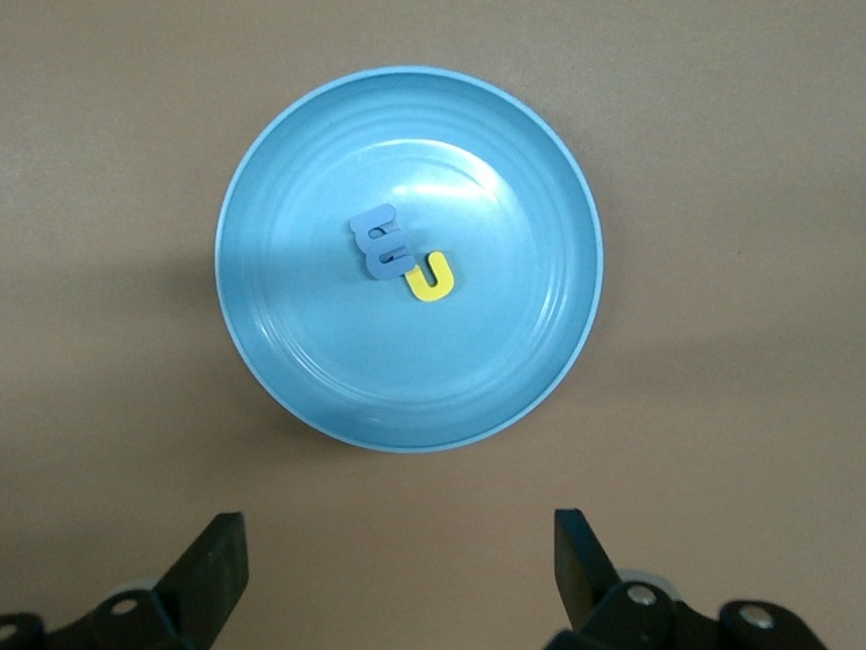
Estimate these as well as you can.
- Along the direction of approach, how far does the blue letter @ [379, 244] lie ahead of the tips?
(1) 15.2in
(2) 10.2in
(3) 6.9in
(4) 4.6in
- (4)
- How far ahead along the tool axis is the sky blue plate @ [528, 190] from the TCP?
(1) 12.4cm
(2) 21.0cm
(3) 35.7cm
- (1)
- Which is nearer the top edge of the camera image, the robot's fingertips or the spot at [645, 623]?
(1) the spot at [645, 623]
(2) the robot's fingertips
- (2)
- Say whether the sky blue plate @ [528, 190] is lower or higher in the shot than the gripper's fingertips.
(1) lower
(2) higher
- (2)
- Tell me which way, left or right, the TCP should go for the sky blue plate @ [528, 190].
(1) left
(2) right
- (2)
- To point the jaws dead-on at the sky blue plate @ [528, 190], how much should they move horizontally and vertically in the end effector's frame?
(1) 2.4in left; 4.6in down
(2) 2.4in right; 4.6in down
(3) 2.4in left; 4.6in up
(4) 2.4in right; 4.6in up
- (4)
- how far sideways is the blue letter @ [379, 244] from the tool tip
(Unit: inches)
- 0.7in left.
